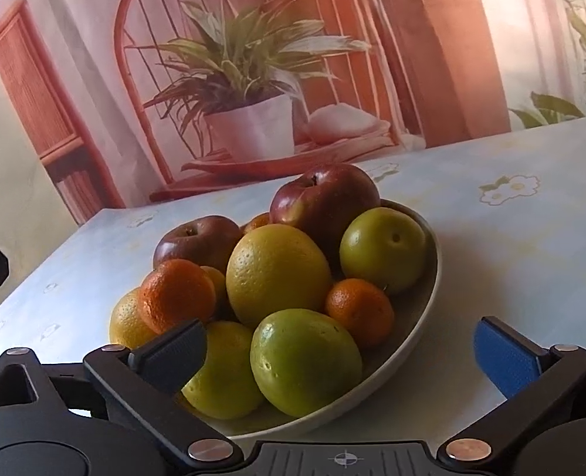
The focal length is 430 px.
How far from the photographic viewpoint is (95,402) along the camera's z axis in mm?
86

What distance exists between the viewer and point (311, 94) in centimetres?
53.0

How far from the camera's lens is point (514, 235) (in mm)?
249

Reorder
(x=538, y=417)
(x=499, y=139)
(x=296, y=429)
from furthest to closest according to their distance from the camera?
(x=499, y=139) → (x=296, y=429) → (x=538, y=417)

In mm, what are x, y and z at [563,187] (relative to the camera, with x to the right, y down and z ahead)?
(190, -34, 268)

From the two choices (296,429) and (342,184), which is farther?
(342,184)

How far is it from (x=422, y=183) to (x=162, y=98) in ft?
1.444

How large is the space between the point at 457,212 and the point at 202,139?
1.469 feet

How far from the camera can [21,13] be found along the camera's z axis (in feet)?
1.968

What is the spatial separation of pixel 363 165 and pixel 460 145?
98 millimetres

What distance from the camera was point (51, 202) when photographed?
1.004m

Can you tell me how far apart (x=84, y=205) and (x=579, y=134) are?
2.777 ft

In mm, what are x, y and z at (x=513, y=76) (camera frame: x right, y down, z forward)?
(251, -186, 436)

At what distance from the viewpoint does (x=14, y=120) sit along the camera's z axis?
0.911m

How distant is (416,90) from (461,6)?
4.59 inches

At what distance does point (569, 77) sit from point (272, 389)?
470 millimetres

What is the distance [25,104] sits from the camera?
2.384 ft

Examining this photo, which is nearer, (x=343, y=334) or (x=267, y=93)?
(x=343, y=334)

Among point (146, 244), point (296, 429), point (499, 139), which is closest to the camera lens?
point (296, 429)

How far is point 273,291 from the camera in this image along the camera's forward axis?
21.4 cm

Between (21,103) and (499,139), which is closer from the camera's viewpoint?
(499,139)

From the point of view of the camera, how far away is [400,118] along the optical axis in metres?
0.513

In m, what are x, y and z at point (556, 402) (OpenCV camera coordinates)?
(0.046, 0.030, 0.064)
